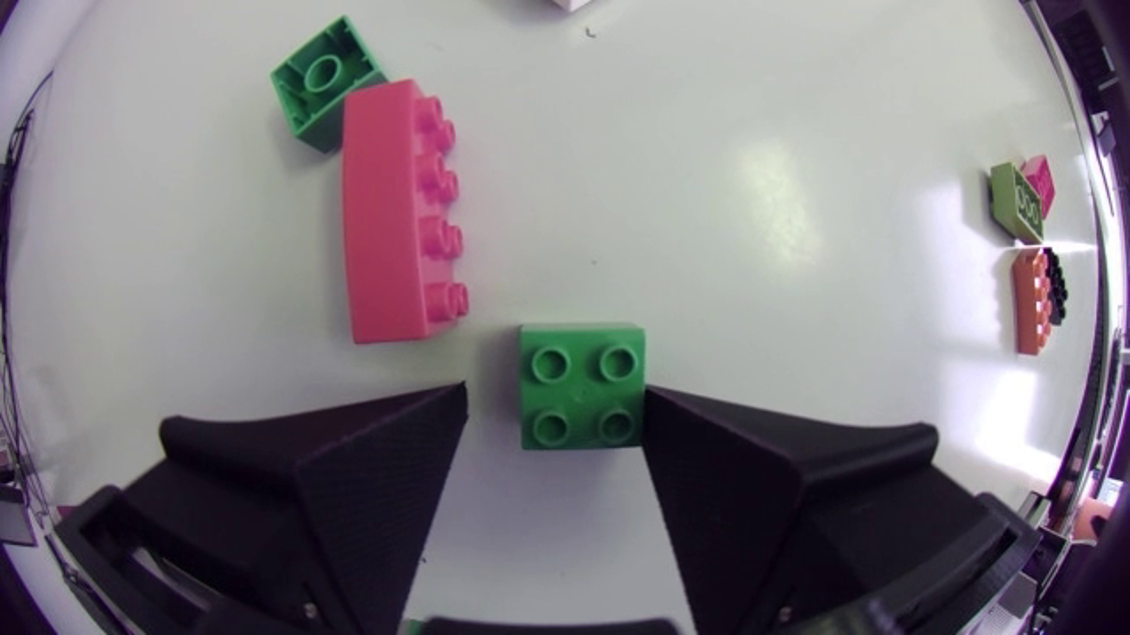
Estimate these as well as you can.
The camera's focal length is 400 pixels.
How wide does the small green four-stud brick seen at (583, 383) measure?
about 0.034m
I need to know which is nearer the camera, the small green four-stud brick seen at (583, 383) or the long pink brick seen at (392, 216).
the long pink brick
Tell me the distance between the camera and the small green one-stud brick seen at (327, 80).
about 0.102m
